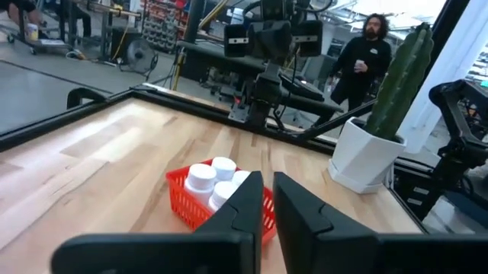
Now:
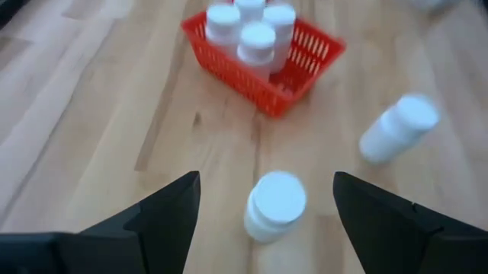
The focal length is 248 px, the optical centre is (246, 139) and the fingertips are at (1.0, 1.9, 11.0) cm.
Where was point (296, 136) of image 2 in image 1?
out of view
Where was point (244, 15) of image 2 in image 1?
[219, 174]
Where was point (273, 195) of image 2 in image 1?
out of view
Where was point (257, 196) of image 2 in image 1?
out of view
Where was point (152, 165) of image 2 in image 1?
out of view
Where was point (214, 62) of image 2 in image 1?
[186, 208]
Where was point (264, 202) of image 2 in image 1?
out of view
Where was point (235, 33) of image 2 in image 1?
[209, 186]
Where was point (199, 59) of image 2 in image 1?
[172, 204]
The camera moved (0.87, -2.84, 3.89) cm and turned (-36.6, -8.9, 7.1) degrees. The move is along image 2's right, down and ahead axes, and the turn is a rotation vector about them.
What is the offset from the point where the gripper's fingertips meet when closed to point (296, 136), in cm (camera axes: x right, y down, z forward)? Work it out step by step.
In image 1: out of view, so can't triangulate
Estimated depth ≈ 27.4 cm
Right of the camera = (x - centre x) · depth / focal length = (296 - 246) · 27.4 / 248 = 5.5 cm
Down from the camera = (y - centre y) · depth / focal length = (136 - 139) · 27.4 / 248 = -0.3 cm
Offset = (right, down, depth) - fingertips = (5.5, -0.3, 27.4) - (1.0, 1.9, 11.0) = (4.5, -2.2, 16.4) cm
Is that point where the fingertips would close? no
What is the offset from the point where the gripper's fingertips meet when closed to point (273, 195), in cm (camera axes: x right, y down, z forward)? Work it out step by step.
In image 1: out of view, so can't triangulate
Estimated depth ≈ 16.6 cm
Right of the camera = (x - centre x) · depth / focal length = (273 - 246) · 16.6 / 248 = 1.8 cm
Down from the camera = (y - centre y) · depth / focal length = (195 - 139) · 16.6 / 248 = 3.7 cm
Offset = (right, down, depth) - fingertips = (1.8, 3.7, 16.6) - (1.0, 1.9, 11.0) = (0.8, 1.8, 5.6) cm
Is that point where the fingertips would close? no
